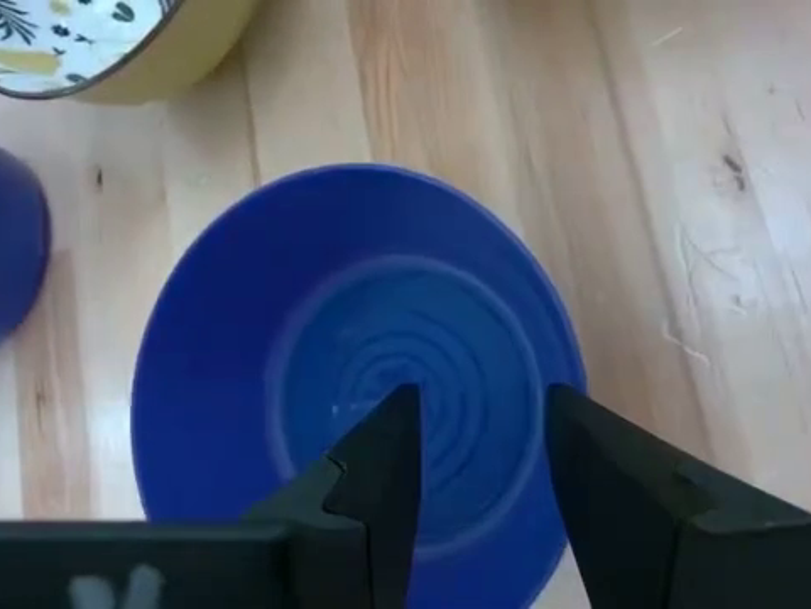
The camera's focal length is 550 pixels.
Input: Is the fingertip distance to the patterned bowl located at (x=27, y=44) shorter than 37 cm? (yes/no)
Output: Yes
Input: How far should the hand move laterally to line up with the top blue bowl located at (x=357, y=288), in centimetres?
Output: 3.3 cm to the left
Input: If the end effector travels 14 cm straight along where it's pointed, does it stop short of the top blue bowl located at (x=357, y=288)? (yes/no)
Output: No
